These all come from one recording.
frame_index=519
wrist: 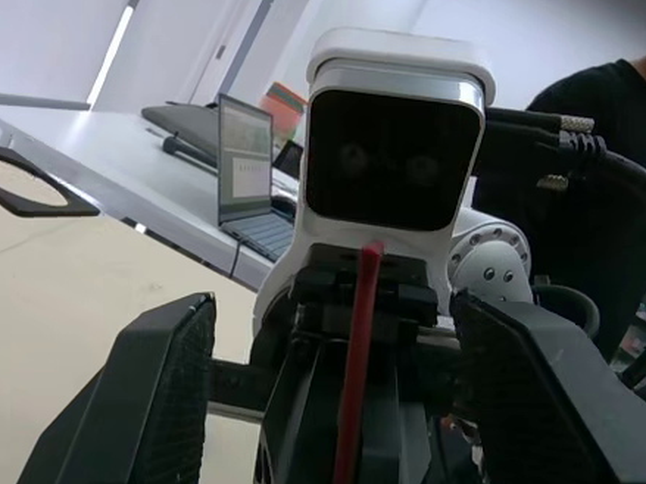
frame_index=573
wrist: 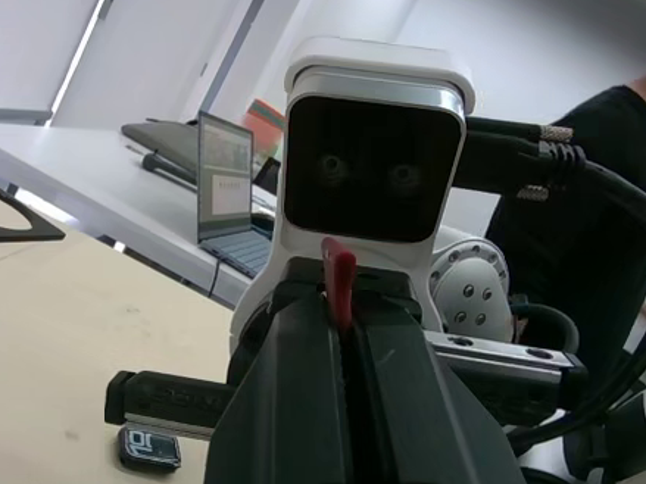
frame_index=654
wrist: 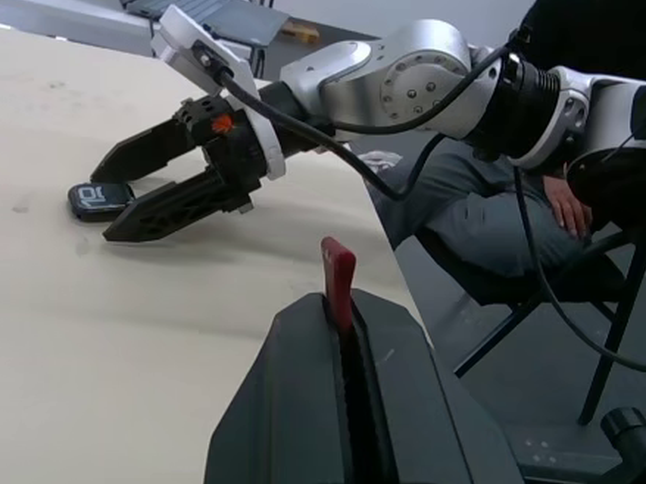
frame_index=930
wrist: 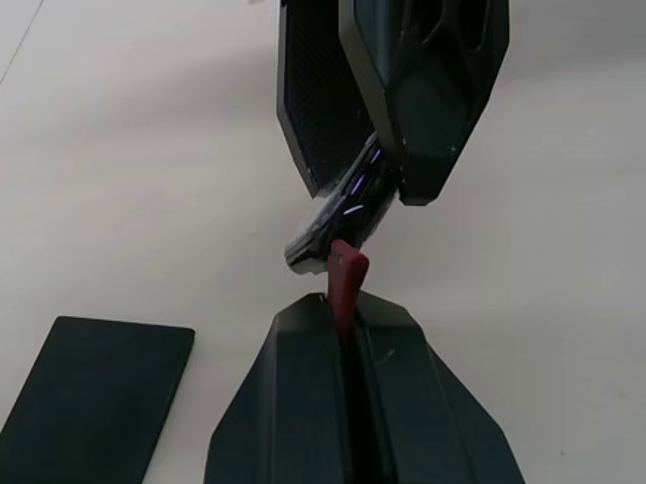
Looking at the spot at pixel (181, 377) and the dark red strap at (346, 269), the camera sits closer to the dark red strap at (346, 269).
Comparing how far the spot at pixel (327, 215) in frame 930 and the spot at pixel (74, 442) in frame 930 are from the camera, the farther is the spot at pixel (74, 442) in frame 930.
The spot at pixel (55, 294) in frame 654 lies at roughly 28.3 cm from the camera.
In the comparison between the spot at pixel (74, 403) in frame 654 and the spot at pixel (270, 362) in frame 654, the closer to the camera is the spot at pixel (270, 362) in frame 654.
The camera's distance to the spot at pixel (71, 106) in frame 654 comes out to 48.2 cm.
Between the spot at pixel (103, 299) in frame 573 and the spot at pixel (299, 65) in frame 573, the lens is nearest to the spot at pixel (299, 65) in frame 573.
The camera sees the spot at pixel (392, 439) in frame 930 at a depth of 6.2 cm.
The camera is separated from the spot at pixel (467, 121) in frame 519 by 13.7 cm.
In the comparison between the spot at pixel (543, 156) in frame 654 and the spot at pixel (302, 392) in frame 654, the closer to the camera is the spot at pixel (302, 392) in frame 654.
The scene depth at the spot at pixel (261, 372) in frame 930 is 7.3 cm.
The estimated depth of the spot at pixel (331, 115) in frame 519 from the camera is 13.8 cm.
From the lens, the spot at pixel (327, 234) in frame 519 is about 16.2 cm away.
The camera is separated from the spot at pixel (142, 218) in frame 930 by 23.1 cm.
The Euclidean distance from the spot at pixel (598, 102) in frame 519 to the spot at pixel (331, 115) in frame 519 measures 101.3 cm.
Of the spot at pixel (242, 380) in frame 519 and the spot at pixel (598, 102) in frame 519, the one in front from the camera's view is the spot at pixel (242, 380) in frame 519.
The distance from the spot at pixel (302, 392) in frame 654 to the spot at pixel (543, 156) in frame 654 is 35.3 cm.
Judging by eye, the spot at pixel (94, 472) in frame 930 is 16.8 cm from the camera.
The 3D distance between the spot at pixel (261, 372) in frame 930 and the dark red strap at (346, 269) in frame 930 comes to 2.0 cm.
